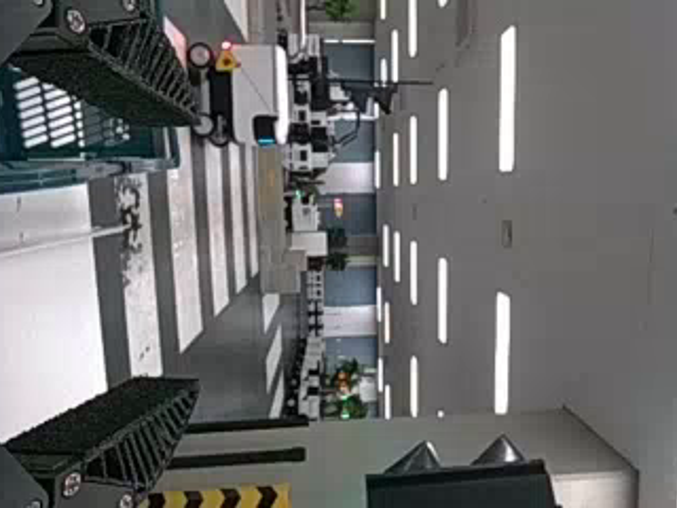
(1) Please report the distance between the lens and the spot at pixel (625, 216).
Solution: 2.455 meters
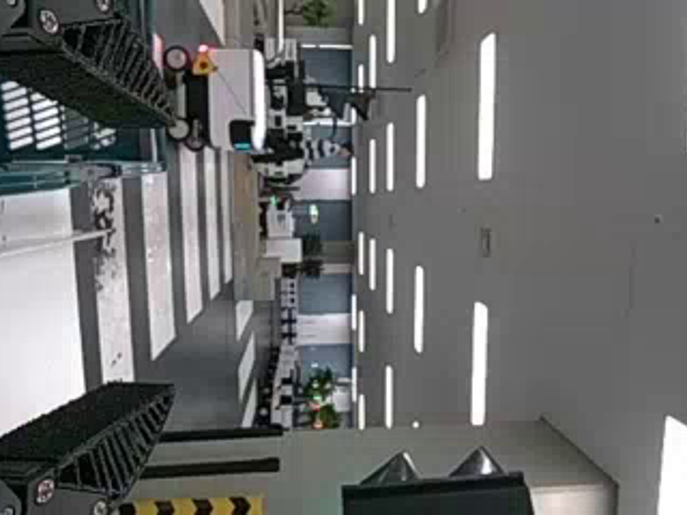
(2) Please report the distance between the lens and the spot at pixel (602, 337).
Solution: 2.611 meters
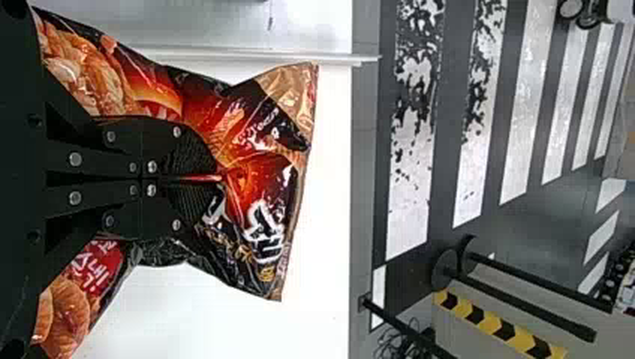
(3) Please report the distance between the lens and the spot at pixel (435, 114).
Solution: 1.926 meters
